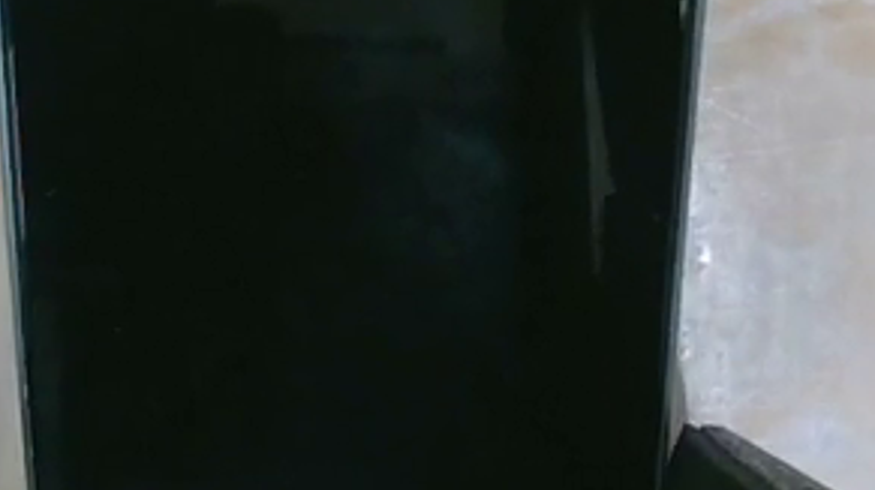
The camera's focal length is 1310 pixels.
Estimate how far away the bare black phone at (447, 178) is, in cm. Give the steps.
Real span: about 7.2 cm
Opposite edges: (10, 178), (687, 178)
Apparent span = 687 - 10 = 677 px
Depth = focal length * real span / apparent span = 1310 * 7.2 / 677 = 13.9 cm
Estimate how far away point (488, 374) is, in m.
0.145
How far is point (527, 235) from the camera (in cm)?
14.0
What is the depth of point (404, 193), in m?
0.138
